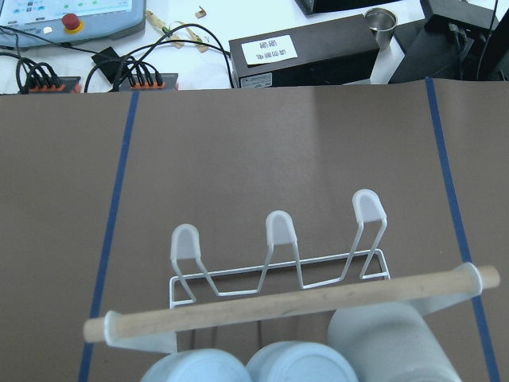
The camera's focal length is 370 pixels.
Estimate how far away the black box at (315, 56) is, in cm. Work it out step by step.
True size ≈ 22.7 cm
Edge pixels: (234, 72), (377, 44)
Size in the image = √((377 - 234)² + (72 - 44)²) = 146 px
Depth = focal length · true size / size in the image = 370 · 22.7 / 146 = 57.5 cm
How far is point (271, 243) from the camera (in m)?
0.252
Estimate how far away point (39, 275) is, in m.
0.409
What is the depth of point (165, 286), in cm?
39.7
